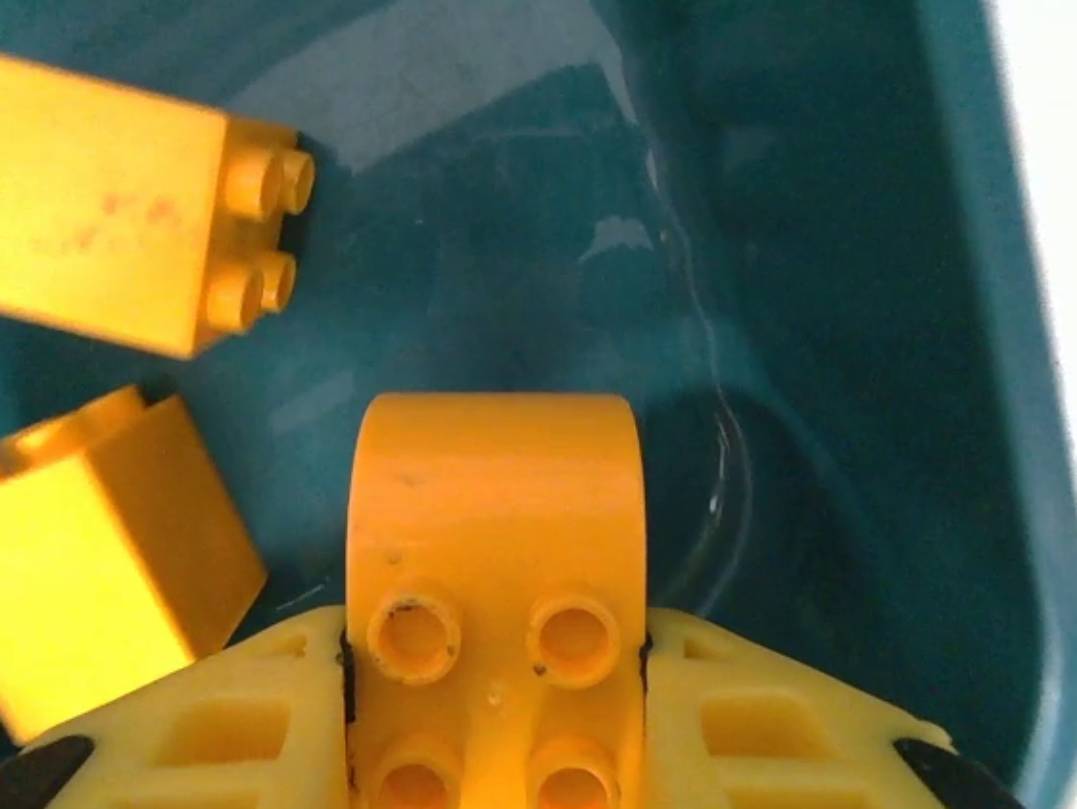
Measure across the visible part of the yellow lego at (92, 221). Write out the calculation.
Physical size: about 3.2 cm
Edge pixels: (66, 328), (126, 87)
Apparent size = sqrt((126 - 66)^2 + (328 - 87)^2) = 248 px
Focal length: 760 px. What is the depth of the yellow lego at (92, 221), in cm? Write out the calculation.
Distance from the camera = focal length * physical size / apparent size = 760 * 3.2 / 248 = 9.8 cm
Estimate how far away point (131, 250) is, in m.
0.097
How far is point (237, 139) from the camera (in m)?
0.097
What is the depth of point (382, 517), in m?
0.080
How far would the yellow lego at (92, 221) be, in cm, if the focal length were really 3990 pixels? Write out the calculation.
Distance from the camera = focal length * physical size / apparent size = 3990 * 3.2 / 248 = 51.5 cm
